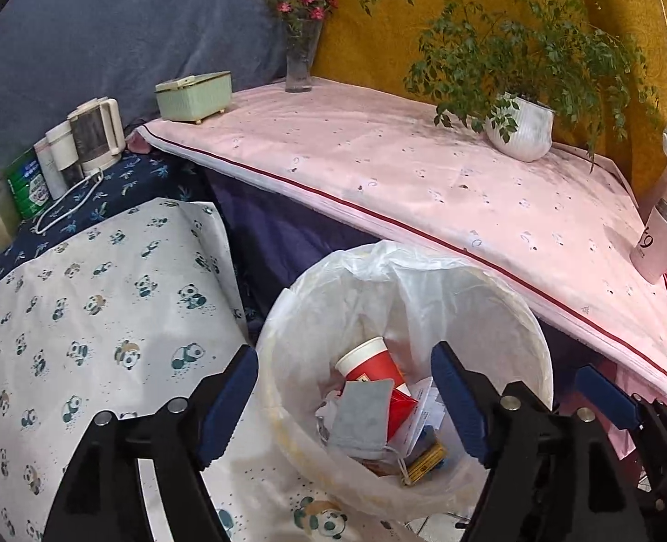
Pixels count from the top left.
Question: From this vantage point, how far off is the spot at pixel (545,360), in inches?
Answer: 7.5 inches.

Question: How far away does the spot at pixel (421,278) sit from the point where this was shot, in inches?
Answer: 11.2 inches.

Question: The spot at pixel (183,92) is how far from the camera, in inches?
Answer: 20.6 inches.

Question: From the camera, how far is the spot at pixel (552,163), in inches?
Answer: 20.4 inches.

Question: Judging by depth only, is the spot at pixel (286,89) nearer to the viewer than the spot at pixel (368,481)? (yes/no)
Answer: No.

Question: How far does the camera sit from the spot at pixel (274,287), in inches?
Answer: 33.5 inches.

